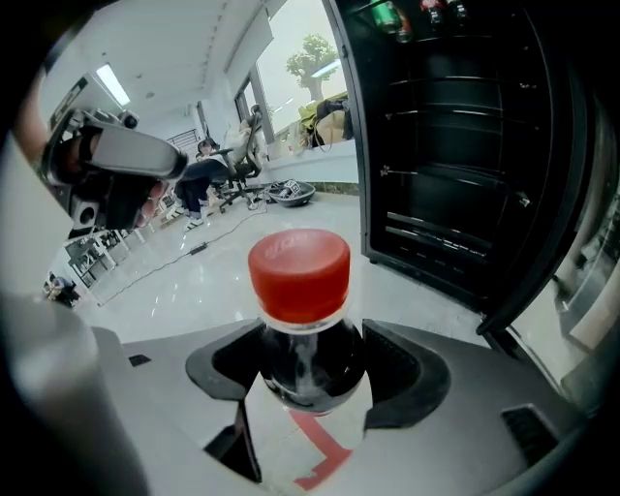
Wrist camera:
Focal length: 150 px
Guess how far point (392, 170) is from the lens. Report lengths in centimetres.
It's about 31.3cm away.
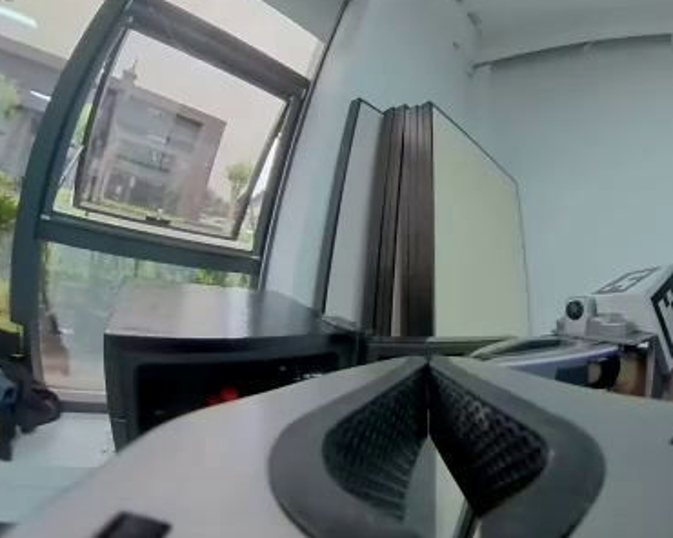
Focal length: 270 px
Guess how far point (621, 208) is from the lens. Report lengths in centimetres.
It's about 84.1cm away.
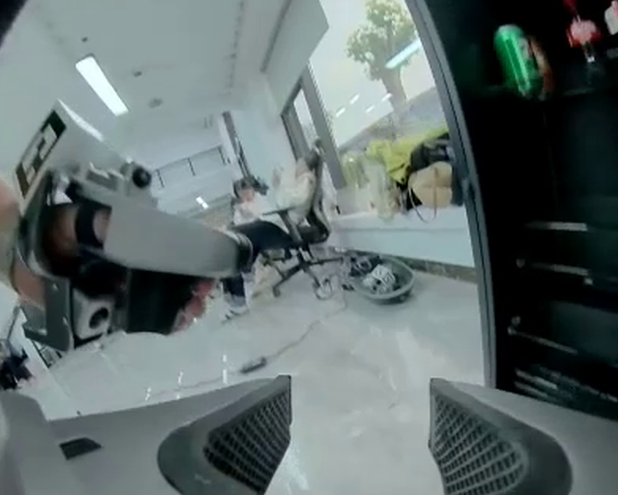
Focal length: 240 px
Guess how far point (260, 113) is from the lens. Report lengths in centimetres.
It's about 312.9cm away.
